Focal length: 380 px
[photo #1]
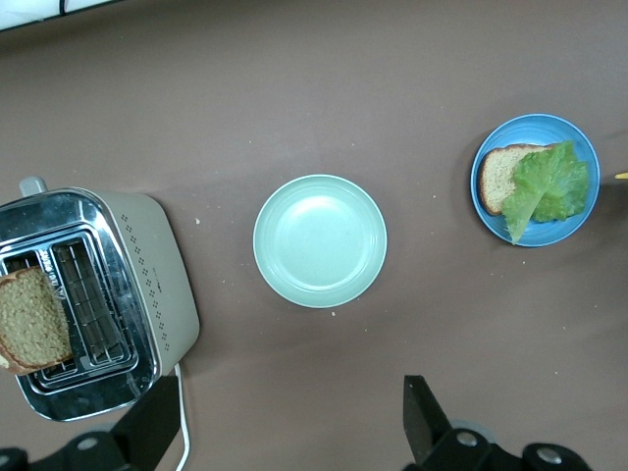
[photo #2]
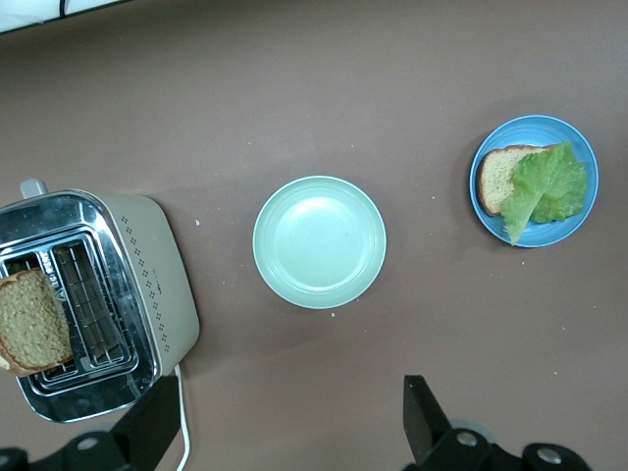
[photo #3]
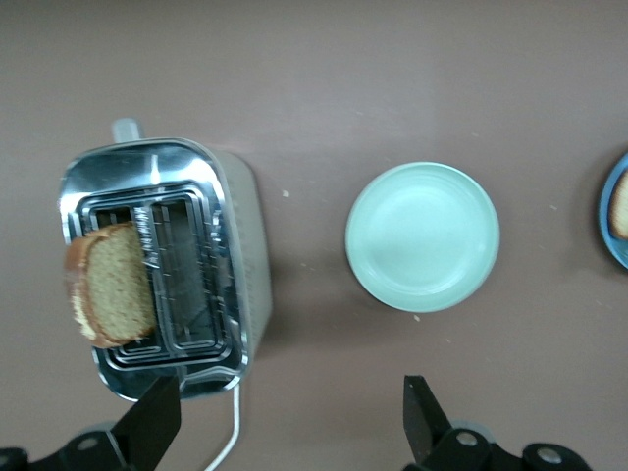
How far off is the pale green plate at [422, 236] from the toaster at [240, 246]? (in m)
about 0.267 m

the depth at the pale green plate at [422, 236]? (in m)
about 0.519 m

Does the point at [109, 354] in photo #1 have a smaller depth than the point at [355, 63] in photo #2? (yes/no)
yes

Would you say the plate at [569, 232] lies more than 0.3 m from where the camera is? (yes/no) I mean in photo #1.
yes

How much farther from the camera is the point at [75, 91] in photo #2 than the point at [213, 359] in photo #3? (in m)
0.204 m

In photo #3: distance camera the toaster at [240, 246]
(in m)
about 0.362 m

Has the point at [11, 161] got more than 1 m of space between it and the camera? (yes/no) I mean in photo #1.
no

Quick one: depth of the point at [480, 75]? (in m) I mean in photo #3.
about 0.496 m

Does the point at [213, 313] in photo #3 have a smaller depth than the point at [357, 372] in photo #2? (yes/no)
yes

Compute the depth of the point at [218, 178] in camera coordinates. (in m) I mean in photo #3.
about 0.343 m

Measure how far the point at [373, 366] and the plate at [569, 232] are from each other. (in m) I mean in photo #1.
about 0.368 m

